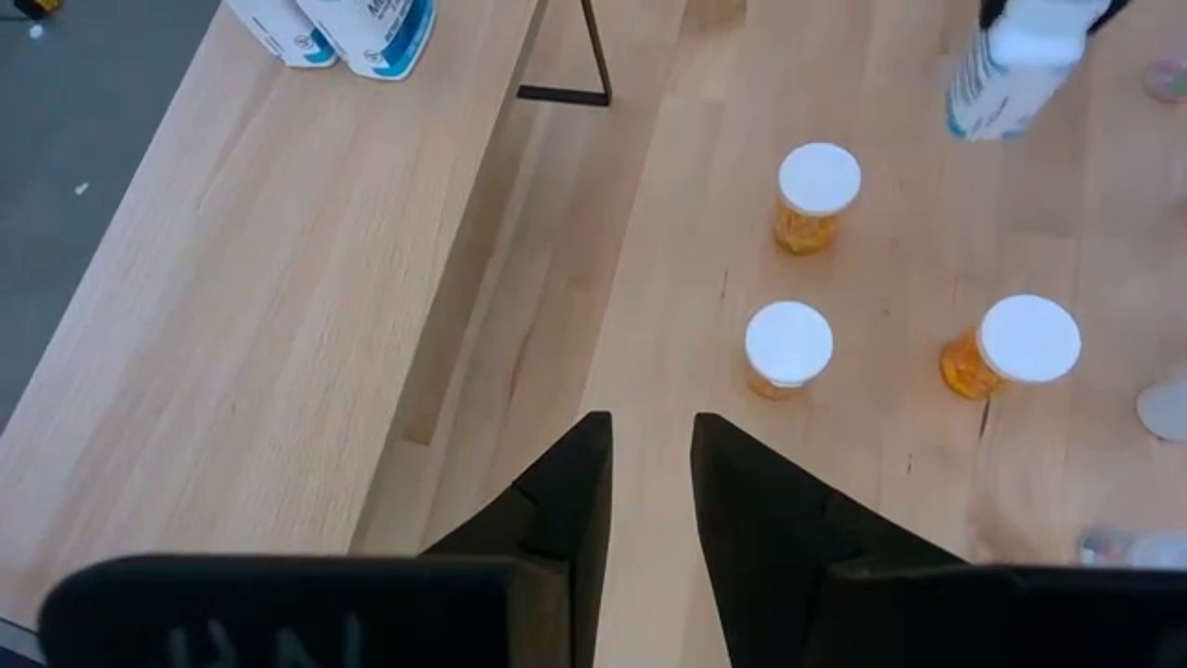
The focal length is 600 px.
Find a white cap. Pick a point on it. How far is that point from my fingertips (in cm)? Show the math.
Where the fingertips would meet: at (654, 445), depth ≈ 11.0 cm
White cap: at (789, 334), depth ≈ 32.1 cm
Forward = object depth - fingertip depth = 32.1 - 11.0 = 21.1 cm
Right of the fingertips ≈ 9.2 cm
Down from the fingertips ≈ -2.2 cm
Straight-line distance = √(forward² + right² + down²) = √(21.1² + 9.2² + (-2.2)²) = 23.1 cm
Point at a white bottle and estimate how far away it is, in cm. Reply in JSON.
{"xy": [1024, 56], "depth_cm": 26.9}
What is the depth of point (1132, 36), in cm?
40.6
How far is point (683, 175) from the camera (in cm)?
43.4
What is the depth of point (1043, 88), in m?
0.282
